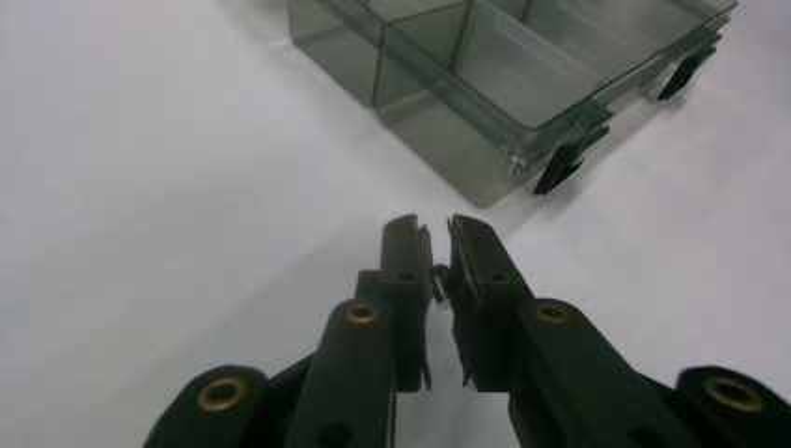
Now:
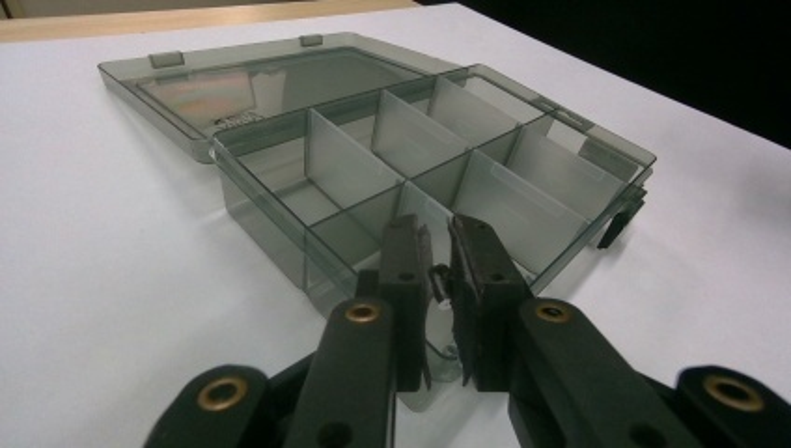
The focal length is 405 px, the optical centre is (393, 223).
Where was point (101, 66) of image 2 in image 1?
out of view
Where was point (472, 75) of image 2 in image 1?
out of view
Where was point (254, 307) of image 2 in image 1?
[325, 119]
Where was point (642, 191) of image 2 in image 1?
[716, 36]
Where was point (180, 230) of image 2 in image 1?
[248, 53]
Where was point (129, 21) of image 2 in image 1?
out of view
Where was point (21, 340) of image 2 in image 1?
[124, 127]
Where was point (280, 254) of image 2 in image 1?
[348, 72]
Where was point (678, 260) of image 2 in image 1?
[740, 118]
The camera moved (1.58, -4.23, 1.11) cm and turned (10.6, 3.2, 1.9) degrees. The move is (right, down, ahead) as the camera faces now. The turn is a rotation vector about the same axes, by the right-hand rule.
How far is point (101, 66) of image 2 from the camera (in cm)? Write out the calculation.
Match in image 1: out of view, so can't triangulate
Estimated depth ≈ 23.8 cm
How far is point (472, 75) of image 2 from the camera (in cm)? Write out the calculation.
Match in image 1: out of view, so can't triangulate
Estimated depth ≈ 26.9 cm
